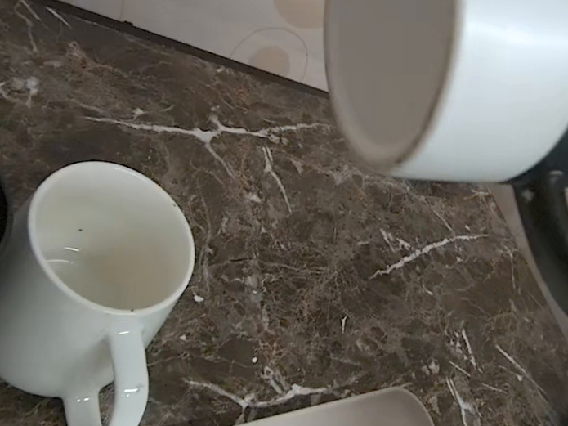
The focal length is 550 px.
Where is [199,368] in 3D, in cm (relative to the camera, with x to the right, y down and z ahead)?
(-5.2, 9.5, 37.0)

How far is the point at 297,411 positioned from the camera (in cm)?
37.7

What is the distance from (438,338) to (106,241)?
339mm

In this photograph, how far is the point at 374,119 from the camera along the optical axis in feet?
0.415

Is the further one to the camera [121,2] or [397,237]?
[397,237]

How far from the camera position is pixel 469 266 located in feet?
2.116

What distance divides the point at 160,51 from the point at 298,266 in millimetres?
224

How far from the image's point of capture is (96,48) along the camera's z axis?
18.37 inches

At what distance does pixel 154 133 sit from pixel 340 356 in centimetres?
22.5

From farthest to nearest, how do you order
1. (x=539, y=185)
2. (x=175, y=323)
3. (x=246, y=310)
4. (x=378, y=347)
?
(x=378, y=347) → (x=246, y=310) → (x=175, y=323) → (x=539, y=185)

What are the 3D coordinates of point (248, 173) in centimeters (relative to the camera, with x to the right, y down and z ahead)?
(-2.8, -3.3, 49.8)

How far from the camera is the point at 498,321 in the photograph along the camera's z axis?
2.036ft

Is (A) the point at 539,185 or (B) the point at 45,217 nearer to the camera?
(A) the point at 539,185

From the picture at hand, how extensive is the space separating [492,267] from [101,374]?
0.532 metres

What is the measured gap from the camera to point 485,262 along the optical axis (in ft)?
2.219

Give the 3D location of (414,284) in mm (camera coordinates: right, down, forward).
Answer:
(139, 69, 561)

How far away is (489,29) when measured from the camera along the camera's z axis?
99mm

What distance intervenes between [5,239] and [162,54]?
311mm

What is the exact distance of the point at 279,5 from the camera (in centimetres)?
57.9

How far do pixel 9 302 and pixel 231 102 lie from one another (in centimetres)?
31.4

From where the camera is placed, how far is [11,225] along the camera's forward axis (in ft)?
0.799

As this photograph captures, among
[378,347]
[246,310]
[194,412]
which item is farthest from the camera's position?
[378,347]
